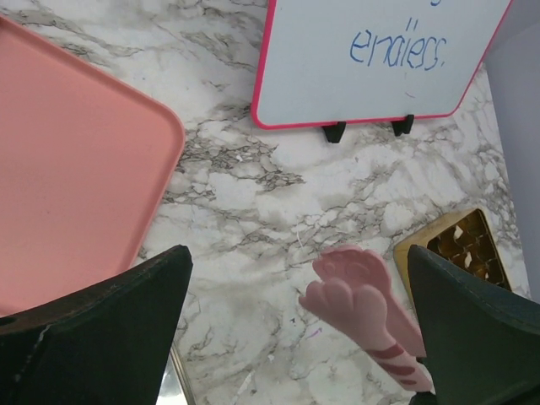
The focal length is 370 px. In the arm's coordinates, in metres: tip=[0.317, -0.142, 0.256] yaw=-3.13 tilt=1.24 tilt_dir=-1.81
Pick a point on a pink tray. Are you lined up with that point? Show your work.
Pink tray: pixel (69, 143)
Where the gripper would land, going straight down: (151, 288)
Error right in the image ≈ -0.083 m
Error up in the image ≈ 0.120 m
Image right, in the arm's axes = (cos(yaw), sin(yaw)) = (cos(-3.13), sin(-3.13)) = (-1.000, -0.012)
Image up, in the arm's axes = (-sin(yaw), cos(yaw)) = (0.012, -1.000)
Move = error right * image right + error up * image up = -0.083 * (-1.000, -0.012) + 0.120 * (0.012, -1.000) = (0.084, -0.119) m
Target = tip + move = (0.317, -0.142) + (0.084, -0.119) = (0.401, -0.261) m
Distance to move = sqrt(0.084^2 + (-0.119)^2) = 0.146 m
Lined up (within 0.02 m)? 0.146 >= 0.02, so no
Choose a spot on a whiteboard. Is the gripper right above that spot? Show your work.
Whiteboard: pixel (368, 59)
Where the gripper would land, going straight down: (151, 288)
Error right in the image ≈ 0.197 m
Error up in the image ≈ 0.277 m
Image right, in the arm's axes = (cos(yaw), sin(yaw)) = (cos(-3.13), sin(-3.13)) = (-1.000, -0.012)
Image up, in the arm's axes = (-sin(yaw), cos(yaw)) = (0.012, -1.000)
Move = error right * image right + error up * image up = 0.197 * (-1.000, -0.012) + 0.277 * (0.012, -1.000) = (-0.194, -0.279) m
Target = tip + move = (0.317, -0.142) + (-0.194, -0.279) = (0.123, -0.421) m
Distance to move = sqrt((-0.194)^2 + (-0.279)^2) = 0.340 m
Lined up (within 0.02 m)? 0.340 >= 0.02, so no
